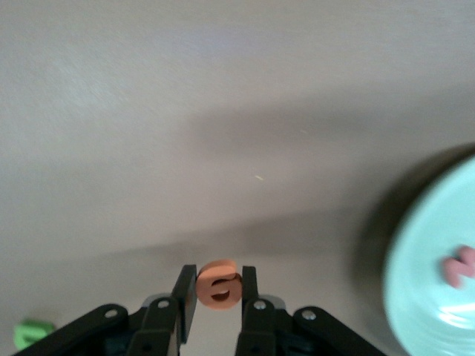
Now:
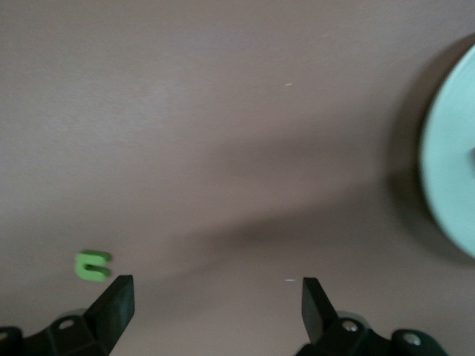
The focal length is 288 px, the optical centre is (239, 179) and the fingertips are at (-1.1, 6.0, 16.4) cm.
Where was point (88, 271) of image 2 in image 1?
[27, 343]
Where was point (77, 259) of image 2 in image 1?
[17, 331]
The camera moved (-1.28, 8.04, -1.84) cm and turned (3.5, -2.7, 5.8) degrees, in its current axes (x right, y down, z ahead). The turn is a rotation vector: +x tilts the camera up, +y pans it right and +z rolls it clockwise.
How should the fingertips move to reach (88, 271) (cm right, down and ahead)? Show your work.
Same point in image 1: (27, 343)
Lens distortion: small
Corrected for the turn = (27, 343) rotated by (-3.5, 2.7, -5.8) degrees = (58, 382)
Parallax in y = 382 - 271 = 111 px
Pixels from centre = 382 - 179 = 203 px
Depth = (focal length × move down - pixels from centre × move ahead) / parallax = (288 × 8.04 - 203 × (-1.84)) / 111 = (2315.52 - (-373.52)) / 111 = 2689.04 / 111 = 24.2 cm
Right of the camera = (x - centre x) × depth / focal length = (88 - 239) × 24.2 / 288 = -12.7 cm
Down from the camera = (y - centre y) × depth / focal length = (271 - 179) × 24.2 / 288 = 7.7 cm
Offset = (right, down, depth) - fingertips = (-12.7, 7.7, 24.2) - (-1.1, 6.0, 16.4) = (-11.6, 1.7, 7.8) cm
Is that point where the fingertips would close? no
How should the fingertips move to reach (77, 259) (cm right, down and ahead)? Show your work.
Same point in image 1: (17, 331)
Lens distortion: small
Corrected for the turn = (17, 331) rotated by (-3.5, 2.7, -5.8) degrees = (47, 370)
Parallax in y = 370 - 259 = 111 px
Pixels from centre = 370 - 179 = 191 px
Depth = (focal length × move down - pixels from centre × move ahead) / parallax = (288 × 8.04 - 191 × (-1.84)) / 111 = (2315.52 - (-351.44)) / 111 = 2666.96 / 111 = 24.0 cm
Right of the camera ≈ -13.6 cm
Down from the camera ≈ 6.8 cm
Offset = (right, down, depth) - fingertips = (-13.6, 6.8, 24.0) - (-1.1, 6.0, 16.4) = (-12.5, 0.8, 7.6) cm
Is that point where the fingertips would close? no
